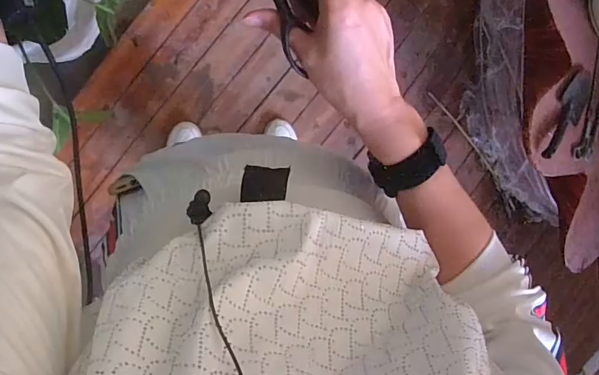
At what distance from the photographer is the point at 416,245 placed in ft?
1.064

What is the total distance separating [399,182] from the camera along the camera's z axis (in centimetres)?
33.6

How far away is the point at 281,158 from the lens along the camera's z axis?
0.384m

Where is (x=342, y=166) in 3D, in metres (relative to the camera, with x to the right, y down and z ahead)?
(0.038, -0.018, 0.398)

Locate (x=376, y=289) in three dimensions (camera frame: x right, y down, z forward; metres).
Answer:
(0.054, 0.065, 0.300)

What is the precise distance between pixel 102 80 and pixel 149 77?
0.462 ft

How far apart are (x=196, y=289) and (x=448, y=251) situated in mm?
193

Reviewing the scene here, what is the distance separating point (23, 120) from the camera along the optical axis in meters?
0.262

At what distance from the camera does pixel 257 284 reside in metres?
0.250

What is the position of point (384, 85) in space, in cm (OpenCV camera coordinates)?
(6.5, -7.1, 32.0)

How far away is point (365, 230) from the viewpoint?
304 millimetres

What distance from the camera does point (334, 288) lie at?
11.13 inches

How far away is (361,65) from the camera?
1.004ft

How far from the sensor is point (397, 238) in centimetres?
31.6
